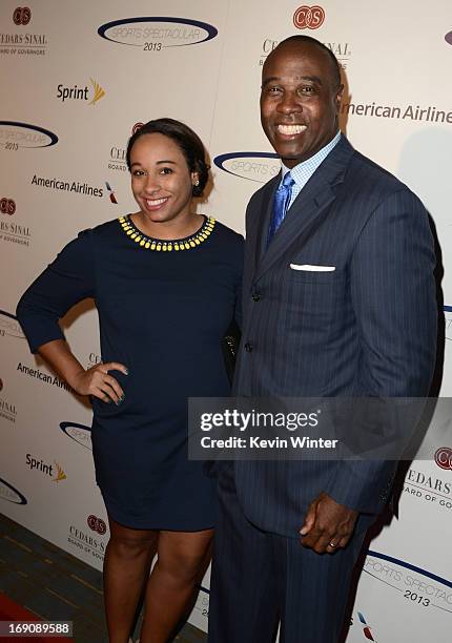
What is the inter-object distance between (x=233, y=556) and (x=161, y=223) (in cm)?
98

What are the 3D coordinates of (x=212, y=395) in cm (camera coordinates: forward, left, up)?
(203, 4, -22)

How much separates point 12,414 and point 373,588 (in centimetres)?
190

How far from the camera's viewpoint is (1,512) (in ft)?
11.3

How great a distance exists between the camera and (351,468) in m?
1.52

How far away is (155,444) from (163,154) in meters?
0.85

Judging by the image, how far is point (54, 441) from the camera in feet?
10.4

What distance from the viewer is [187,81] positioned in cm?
244

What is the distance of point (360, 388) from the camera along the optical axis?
1.55m

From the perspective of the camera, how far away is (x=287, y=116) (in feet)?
5.16

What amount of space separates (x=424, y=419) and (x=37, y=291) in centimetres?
126

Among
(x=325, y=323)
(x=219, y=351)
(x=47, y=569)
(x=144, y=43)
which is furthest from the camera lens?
(x=47, y=569)

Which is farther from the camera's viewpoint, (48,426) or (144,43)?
(48,426)

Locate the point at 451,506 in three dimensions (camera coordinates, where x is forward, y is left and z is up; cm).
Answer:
(211, -69, -57)

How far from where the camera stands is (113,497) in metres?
2.16

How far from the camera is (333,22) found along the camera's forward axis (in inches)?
82.0

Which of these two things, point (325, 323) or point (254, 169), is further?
point (254, 169)

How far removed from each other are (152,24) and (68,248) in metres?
0.99

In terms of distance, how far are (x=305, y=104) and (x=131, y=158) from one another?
626 mm

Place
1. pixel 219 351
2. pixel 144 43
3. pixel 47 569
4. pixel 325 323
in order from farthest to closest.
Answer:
pixel 47 569
pixel 144 43
pixel 219 351
pixel 325 323

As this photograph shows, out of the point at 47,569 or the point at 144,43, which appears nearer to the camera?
the point at 144,43

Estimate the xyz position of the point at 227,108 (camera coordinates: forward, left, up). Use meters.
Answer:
(2.35, -0.01, 0.73)

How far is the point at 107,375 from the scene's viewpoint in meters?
2.05
